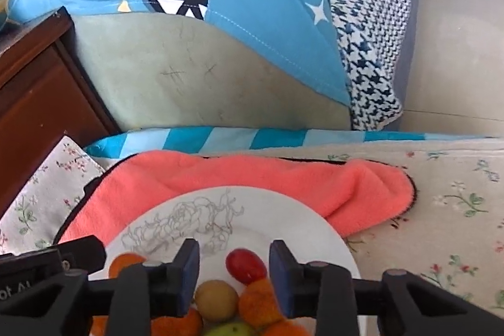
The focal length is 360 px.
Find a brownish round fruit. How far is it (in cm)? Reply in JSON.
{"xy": [216, 298], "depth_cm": 20.3}
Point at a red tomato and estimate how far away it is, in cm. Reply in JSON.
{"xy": [246, 264], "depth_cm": 21.7}
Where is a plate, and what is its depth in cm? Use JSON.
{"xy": [309, 225], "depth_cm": 22.9}
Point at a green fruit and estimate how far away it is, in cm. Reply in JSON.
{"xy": [229, 334], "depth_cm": 18.3}
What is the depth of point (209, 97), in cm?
38.2
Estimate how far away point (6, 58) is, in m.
0.324
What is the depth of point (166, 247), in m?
0.266
